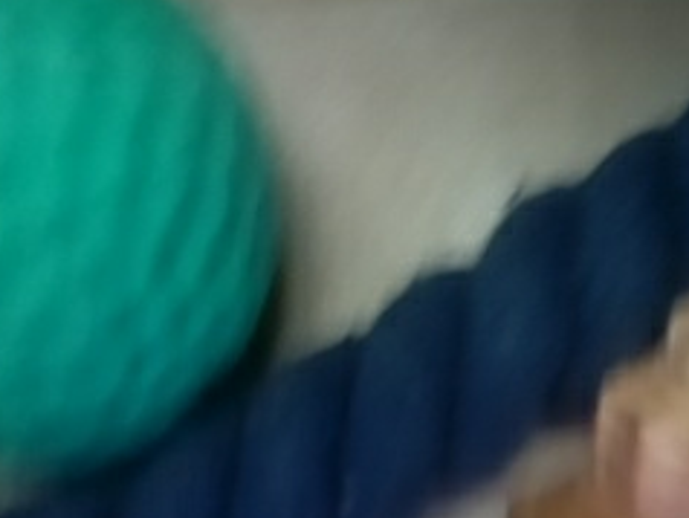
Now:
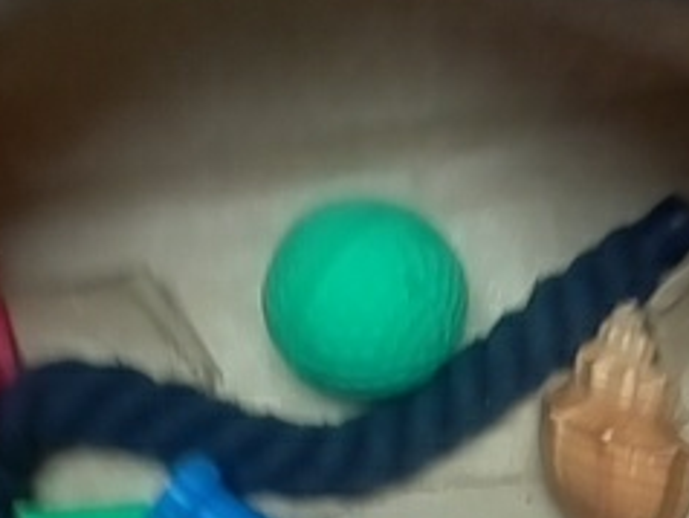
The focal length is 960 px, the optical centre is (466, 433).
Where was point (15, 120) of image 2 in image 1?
out of view
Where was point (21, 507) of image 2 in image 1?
out of view
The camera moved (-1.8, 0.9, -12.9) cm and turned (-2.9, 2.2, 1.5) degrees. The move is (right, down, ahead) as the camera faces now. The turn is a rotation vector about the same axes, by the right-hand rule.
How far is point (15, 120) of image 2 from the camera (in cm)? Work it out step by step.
Match in image 1: out of view, so can't triangulate
Estimated depth ≈ 18.0 cm
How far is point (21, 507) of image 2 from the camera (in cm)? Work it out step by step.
Match in image 1: out of view, so can't triangulate
Estimated depth ≈ 18.6 cm
